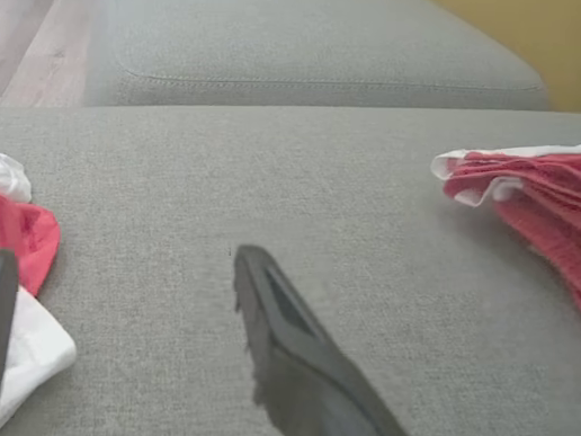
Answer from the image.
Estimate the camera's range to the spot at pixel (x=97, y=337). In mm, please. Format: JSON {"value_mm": 229}
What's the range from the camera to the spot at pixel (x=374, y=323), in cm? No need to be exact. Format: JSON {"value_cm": 27}
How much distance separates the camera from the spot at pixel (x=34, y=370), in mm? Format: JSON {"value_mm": 194}
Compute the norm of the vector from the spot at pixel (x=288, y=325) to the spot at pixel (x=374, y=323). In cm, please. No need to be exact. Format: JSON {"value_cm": 19}
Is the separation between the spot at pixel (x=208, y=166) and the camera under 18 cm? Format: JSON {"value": false}
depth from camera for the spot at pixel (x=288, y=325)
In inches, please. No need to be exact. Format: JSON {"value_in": 3}
